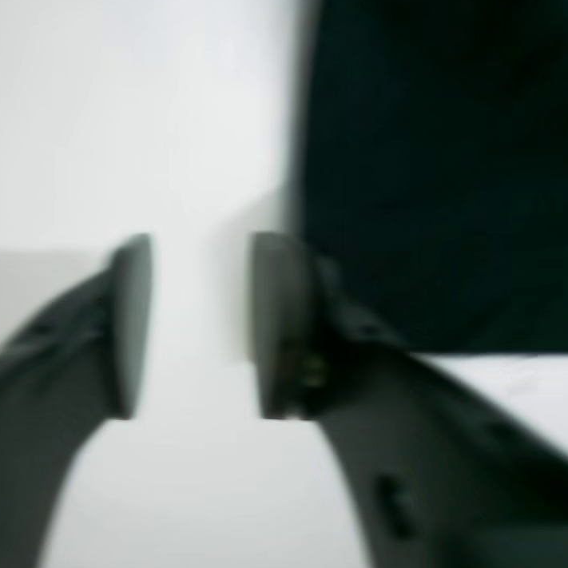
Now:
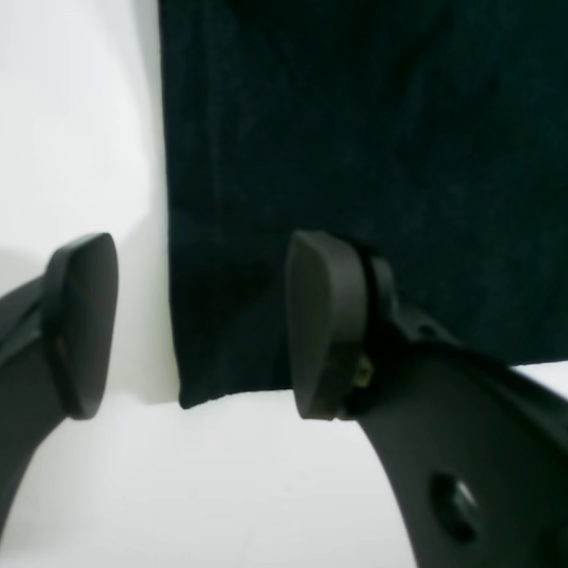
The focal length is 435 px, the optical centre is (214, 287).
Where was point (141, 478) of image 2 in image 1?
[223, 447]
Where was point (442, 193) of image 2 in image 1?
[515, 200]
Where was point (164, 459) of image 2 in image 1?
[245, 431]
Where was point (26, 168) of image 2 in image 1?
[139, 158]
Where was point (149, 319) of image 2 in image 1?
[240, 301]
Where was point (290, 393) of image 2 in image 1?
hidden
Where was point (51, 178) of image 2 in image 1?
[160, 168]
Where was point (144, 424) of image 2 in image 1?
[230, 398]
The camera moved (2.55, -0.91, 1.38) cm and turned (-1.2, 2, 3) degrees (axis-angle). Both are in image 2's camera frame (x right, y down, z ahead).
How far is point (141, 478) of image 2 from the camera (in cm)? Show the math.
Same point in image 1: (223, 447)
Lens distortion: small
With the camera's turn undone = (223, 447) rotated by (1.2, -2, -3) degrees = (216, 436)
Shift in x = 216 - 141 = 75 px
Pixels from centre = 216 - 214 = 2 px
Depth = (focal length × move right - pixels from centre × move ahead) / shift = (435 × 2.55 - 2 × 1.38) / 75 = (1109.25 - 2.76) / 75 = 1106.49 / 75 = 14.8 cm
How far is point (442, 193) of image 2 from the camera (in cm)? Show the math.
Same point in image 1: (515, 200)
Lens distortion: small
With the camera's turn undone = (515, 200) rotated by (1.2, -2, -3) degrees = (489, 178)
Shift in x = 489 - 442 = 47 px
Pixels from centre = 489 - 214 = 275 px
Depth = (focal length × move right - pixels from centre × move ahead) / shift = (435 × 2.55 - 275 × 1.38) / 47 = (1109.25 - 379.5) / 47 = 729.75 / 47 = 15.5 cm
